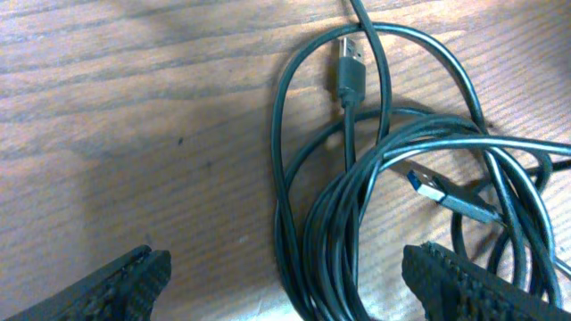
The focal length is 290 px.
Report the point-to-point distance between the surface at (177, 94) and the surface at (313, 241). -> Around 3.5 inches.
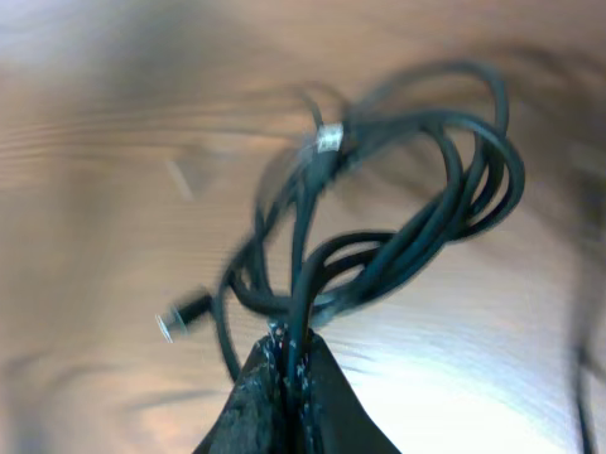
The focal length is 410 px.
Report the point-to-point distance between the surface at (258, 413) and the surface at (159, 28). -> Around 15.3 inches.
